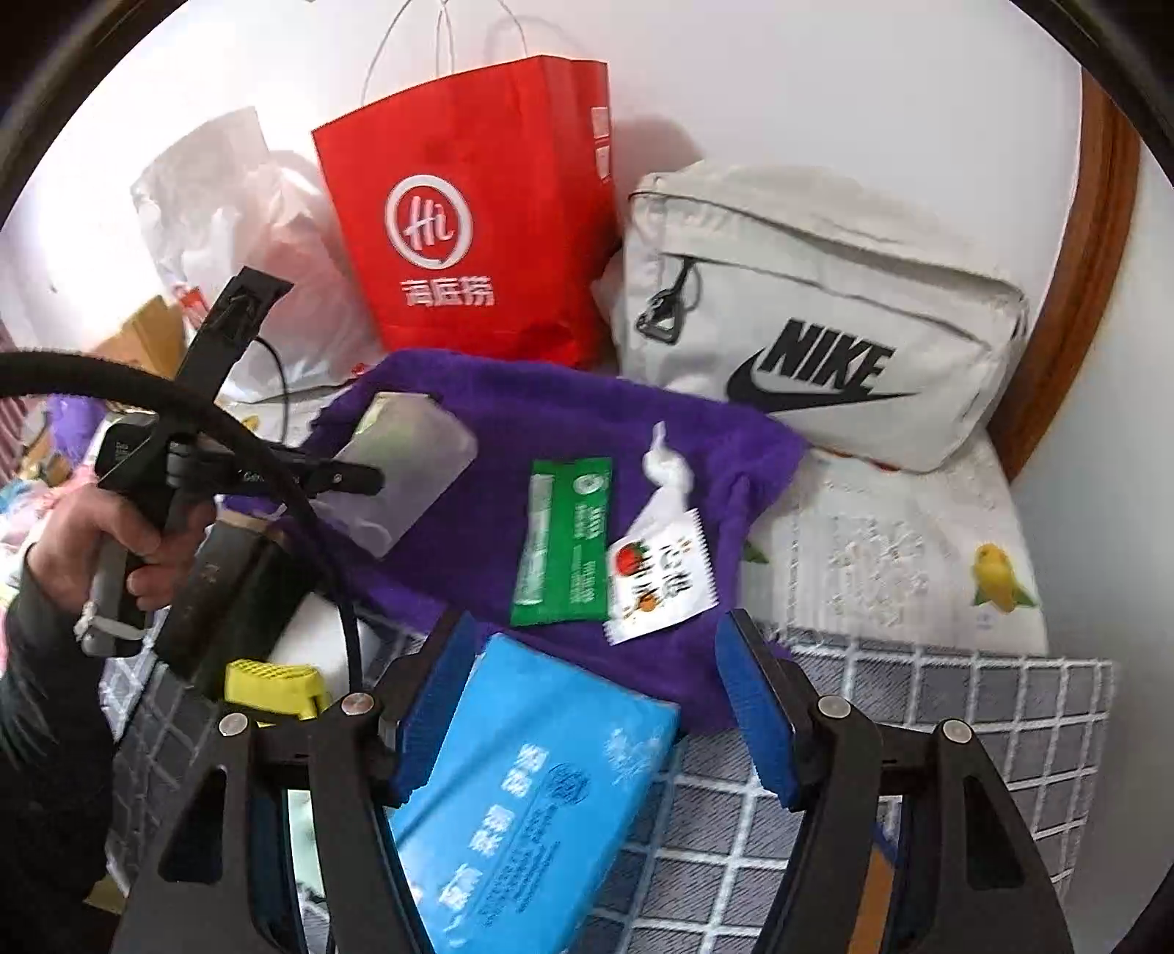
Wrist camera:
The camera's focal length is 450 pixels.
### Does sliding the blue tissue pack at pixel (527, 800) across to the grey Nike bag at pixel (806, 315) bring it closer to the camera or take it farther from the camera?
farther

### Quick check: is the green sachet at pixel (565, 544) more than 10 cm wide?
no

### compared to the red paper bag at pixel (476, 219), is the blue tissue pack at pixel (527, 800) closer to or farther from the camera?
closer

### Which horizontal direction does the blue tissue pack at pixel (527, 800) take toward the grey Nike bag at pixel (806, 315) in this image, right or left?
right

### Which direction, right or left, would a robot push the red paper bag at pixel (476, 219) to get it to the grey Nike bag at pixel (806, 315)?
right

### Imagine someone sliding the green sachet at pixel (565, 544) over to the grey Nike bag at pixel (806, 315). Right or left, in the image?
right

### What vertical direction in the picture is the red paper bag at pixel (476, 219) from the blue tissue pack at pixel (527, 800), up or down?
up

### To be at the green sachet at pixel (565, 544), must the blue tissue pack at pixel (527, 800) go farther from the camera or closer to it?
farther

